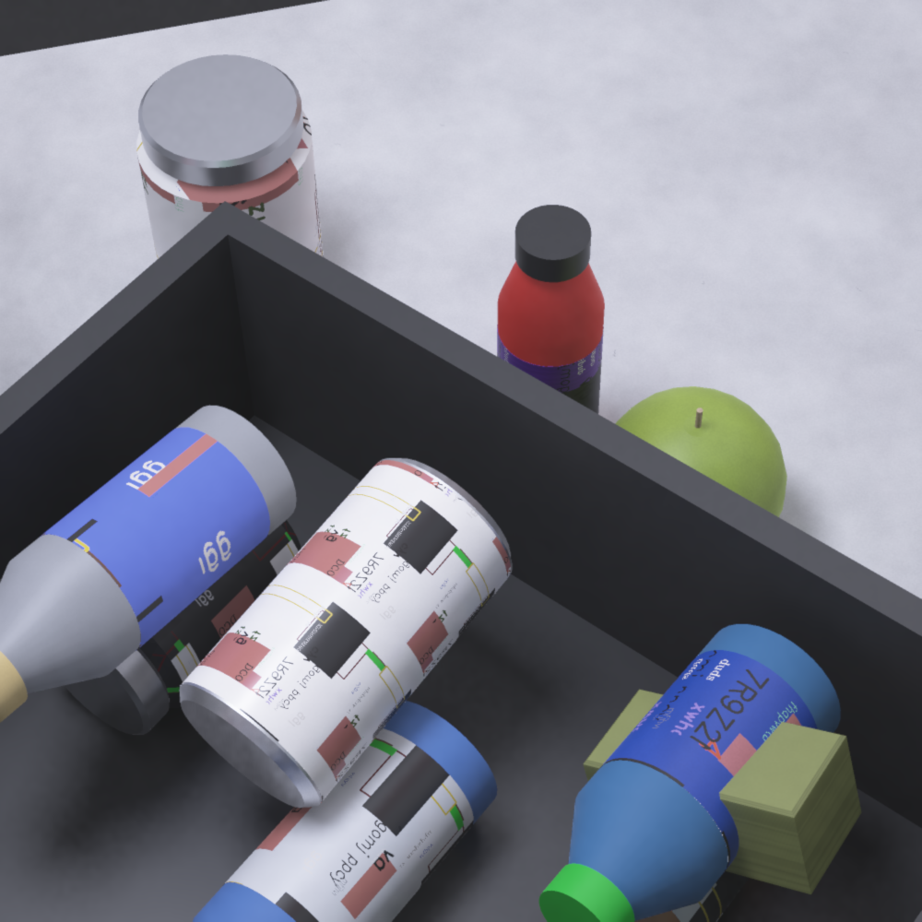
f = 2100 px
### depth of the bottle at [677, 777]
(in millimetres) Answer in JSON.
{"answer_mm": 705}

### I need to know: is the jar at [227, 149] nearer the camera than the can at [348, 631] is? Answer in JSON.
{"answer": false}

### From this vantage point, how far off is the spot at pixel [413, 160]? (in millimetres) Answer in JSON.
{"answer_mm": 1046}

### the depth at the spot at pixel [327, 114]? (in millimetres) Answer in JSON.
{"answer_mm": 1067}

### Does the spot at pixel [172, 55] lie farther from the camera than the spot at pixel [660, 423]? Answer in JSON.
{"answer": true}

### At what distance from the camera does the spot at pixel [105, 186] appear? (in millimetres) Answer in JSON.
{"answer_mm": 1038}

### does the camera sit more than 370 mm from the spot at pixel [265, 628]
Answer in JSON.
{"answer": true}

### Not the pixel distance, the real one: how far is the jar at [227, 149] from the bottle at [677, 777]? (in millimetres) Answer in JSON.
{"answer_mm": 350}

